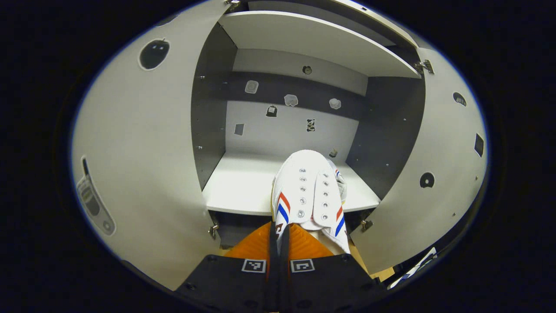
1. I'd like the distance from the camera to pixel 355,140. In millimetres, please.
509 mm.
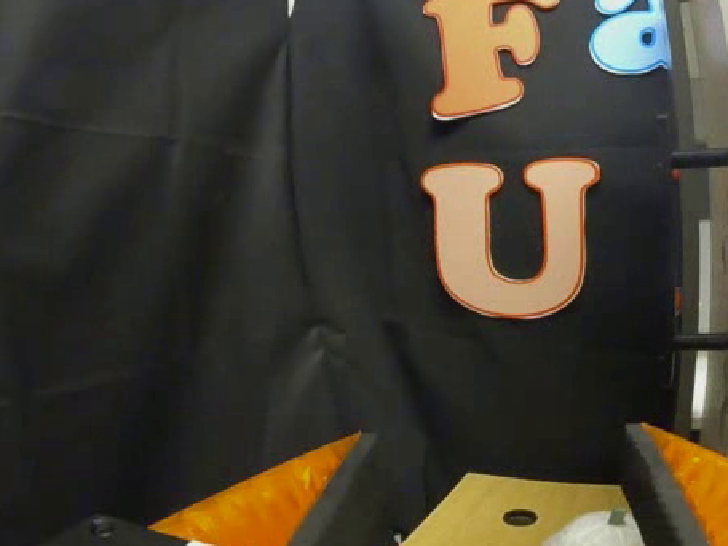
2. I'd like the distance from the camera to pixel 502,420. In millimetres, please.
999 mm.
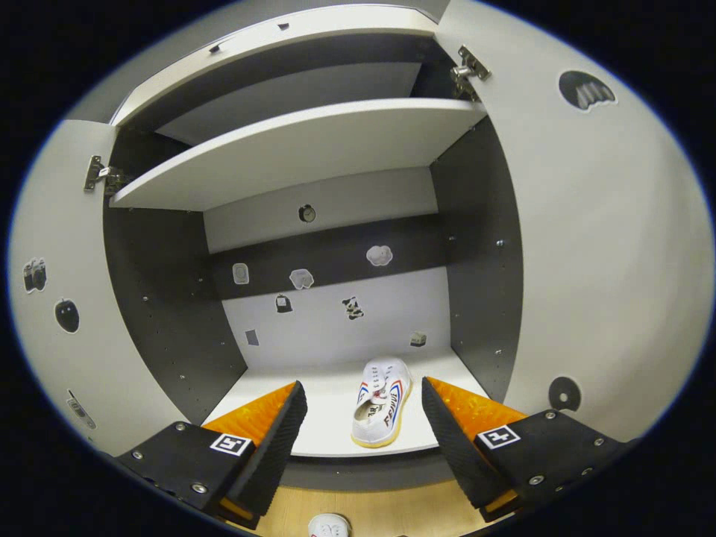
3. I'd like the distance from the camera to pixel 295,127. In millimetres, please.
206 mm.
